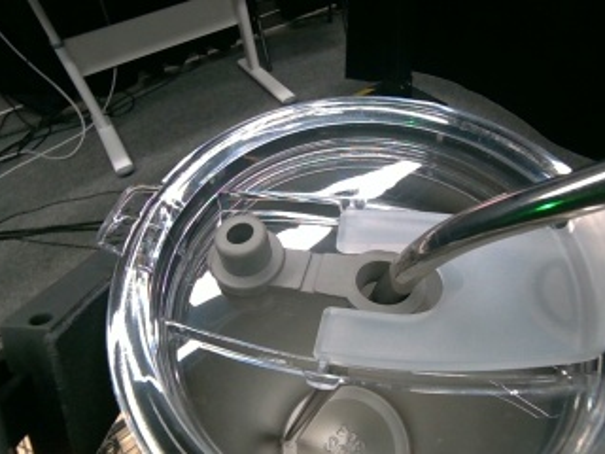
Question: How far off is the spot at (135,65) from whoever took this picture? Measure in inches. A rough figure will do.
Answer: 82 inches.

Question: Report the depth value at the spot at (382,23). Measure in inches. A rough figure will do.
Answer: 56 inches.

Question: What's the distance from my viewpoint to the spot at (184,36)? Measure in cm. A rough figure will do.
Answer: 188 centimeters.

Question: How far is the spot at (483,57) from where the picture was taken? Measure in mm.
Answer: 1425 millimeters.

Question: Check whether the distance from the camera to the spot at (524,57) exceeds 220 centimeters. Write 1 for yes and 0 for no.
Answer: 0

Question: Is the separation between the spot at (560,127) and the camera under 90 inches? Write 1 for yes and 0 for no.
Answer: 1

